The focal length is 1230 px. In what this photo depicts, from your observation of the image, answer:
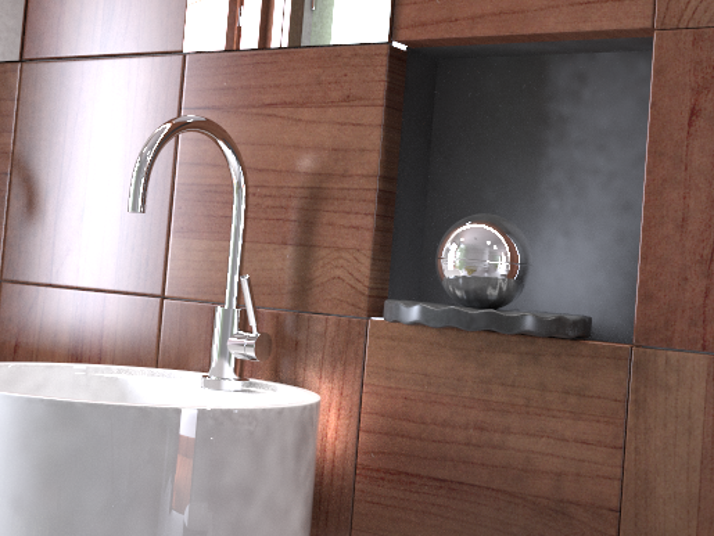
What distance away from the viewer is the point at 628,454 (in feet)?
4.00

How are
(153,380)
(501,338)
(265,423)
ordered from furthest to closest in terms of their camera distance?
(153,380), (501,338), (265,423)

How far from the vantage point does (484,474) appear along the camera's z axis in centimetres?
131

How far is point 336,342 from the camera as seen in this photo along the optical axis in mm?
1424

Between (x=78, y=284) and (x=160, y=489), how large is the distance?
61cm

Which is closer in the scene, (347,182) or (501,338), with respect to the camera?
(501,338)

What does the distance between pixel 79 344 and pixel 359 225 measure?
1.56 ft

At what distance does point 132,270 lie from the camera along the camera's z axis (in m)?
1.61

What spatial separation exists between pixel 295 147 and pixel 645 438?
540 millimetres

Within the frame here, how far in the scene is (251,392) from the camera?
1.43 meters

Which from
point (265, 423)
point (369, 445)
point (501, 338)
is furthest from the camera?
point (369, 445)

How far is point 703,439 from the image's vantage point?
1.18 m

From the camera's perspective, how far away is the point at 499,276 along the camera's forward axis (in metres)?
1.26

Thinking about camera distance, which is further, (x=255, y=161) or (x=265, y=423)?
(x=255, y=161)

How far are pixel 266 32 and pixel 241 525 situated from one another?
0.63 meters

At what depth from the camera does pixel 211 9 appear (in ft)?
5.11

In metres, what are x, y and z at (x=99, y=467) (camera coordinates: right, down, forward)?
(-0.23, 0.18, 1.11)

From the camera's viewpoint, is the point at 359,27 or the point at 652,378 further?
the point at 359,27

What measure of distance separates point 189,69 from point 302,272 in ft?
1.07

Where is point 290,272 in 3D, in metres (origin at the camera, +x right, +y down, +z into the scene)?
(-0.08, 0.00, 1.47)

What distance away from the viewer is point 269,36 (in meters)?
1.50

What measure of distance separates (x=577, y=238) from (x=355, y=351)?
11.1 inches

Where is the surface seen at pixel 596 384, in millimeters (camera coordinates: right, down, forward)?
(241, 117, 1242)
